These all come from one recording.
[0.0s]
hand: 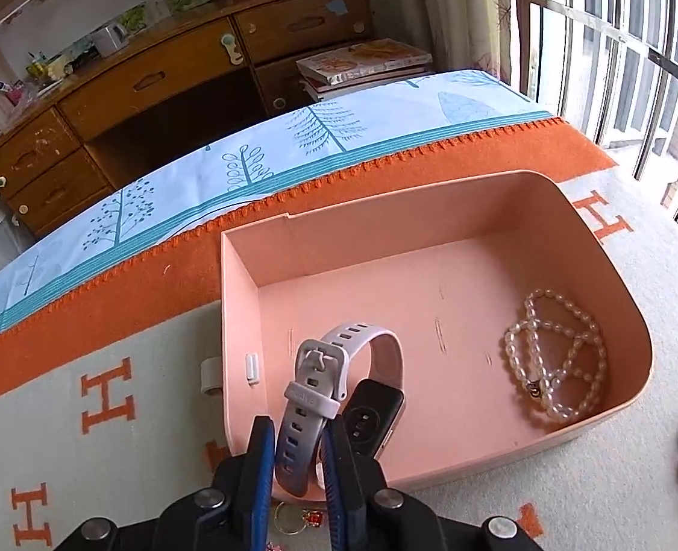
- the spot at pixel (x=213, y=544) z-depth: 5.7 centimeters
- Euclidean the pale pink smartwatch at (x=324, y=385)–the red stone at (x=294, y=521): 7.4 centimeters
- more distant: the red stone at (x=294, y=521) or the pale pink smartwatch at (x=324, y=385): the red stone
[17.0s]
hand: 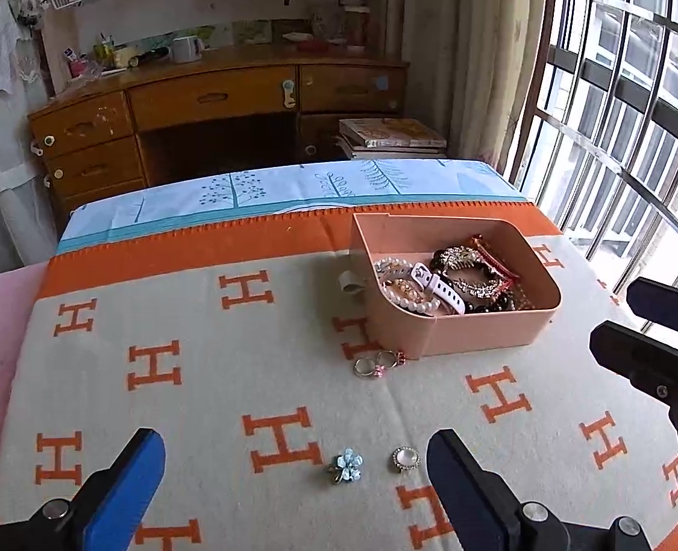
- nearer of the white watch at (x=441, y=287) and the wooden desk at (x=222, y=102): the white watch
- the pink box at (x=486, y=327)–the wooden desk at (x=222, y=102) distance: 99.5 centimeters
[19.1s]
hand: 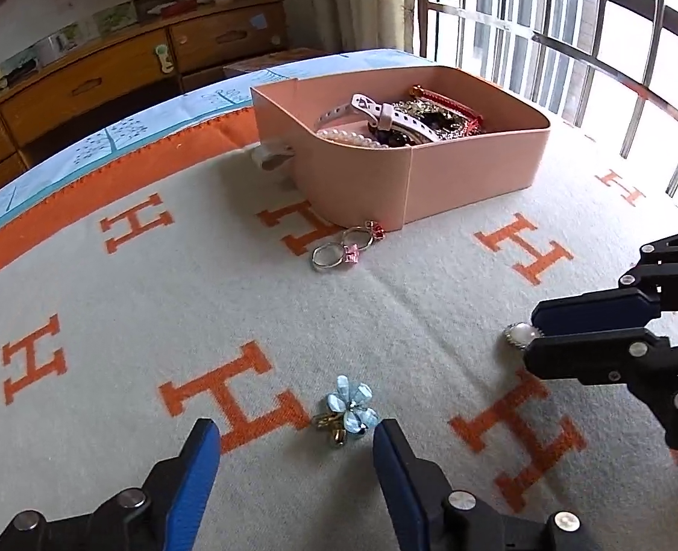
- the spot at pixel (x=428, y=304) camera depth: 16.2 centimeters
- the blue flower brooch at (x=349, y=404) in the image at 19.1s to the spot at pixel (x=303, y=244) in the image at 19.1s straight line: 9.1 centimeters
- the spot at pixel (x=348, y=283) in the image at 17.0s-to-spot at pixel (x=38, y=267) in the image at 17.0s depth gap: 22.4 centimeters
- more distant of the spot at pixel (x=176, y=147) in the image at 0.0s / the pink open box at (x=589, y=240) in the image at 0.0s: the spot at pixel (x=176, y=147) in the image at 0.0s
